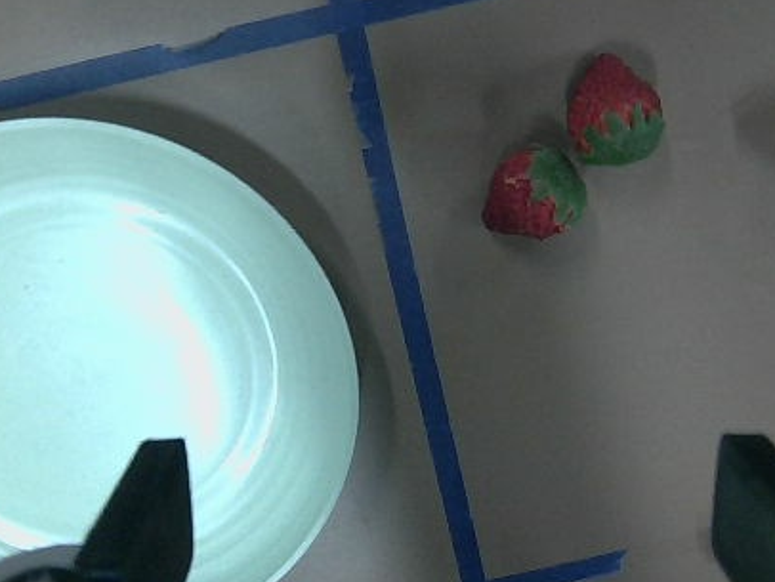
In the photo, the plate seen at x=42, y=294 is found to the left of the gripper.
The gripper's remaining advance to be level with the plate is 0.153 meters.
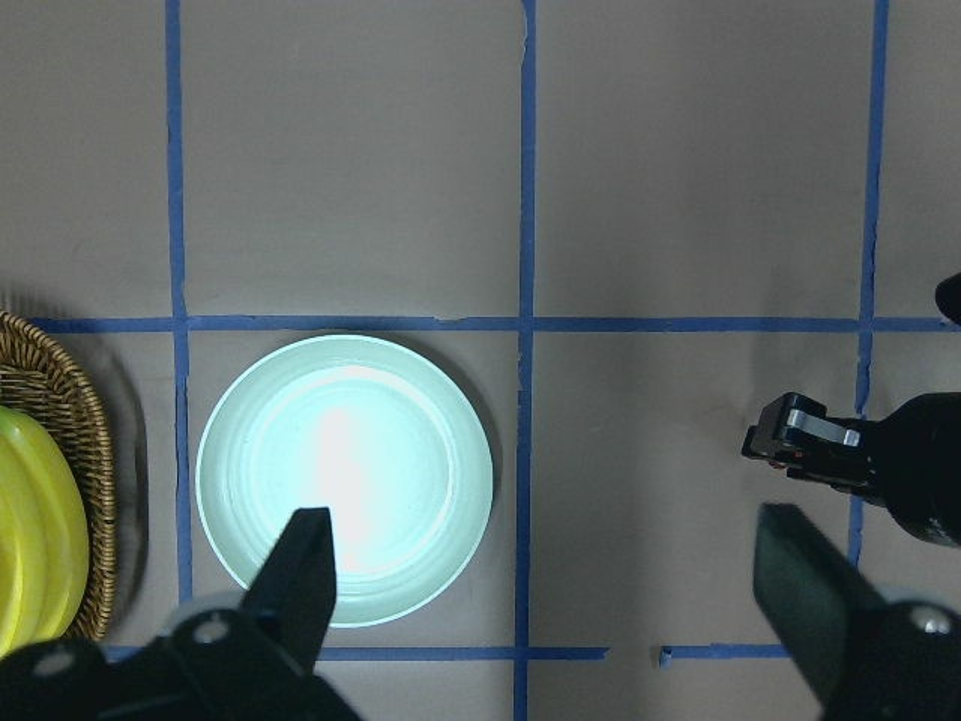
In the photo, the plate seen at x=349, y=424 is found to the left of the gripper.
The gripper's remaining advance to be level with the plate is 0.313 meters.
